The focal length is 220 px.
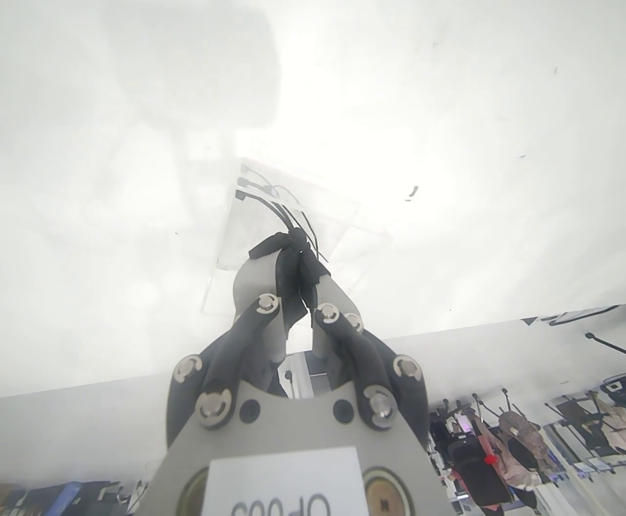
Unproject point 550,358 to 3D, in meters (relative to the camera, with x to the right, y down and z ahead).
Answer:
(2.985, 1.223, 2.604)

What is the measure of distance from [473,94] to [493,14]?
1.22 inches

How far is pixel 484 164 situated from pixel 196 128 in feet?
0.62

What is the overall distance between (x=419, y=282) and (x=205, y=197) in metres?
0.22

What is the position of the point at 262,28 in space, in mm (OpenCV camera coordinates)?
(-17, -100, 96)

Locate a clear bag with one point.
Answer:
(338, 216)

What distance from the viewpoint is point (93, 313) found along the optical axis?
188mm

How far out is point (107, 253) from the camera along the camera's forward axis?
15.4 centimetres

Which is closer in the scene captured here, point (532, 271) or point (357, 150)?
point (357, 150)

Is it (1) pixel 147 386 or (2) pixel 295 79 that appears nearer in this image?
(2) pixel 295 79

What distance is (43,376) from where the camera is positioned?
9.12 inches

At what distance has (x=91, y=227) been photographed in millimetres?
140

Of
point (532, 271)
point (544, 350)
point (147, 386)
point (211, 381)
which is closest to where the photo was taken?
point (211, 381)

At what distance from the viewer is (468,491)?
8.101 feet

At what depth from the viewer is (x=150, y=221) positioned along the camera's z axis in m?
0.14

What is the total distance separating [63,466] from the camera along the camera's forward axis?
2.44 metres

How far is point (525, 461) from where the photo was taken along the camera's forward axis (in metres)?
2.56

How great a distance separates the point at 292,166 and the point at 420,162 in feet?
0.28
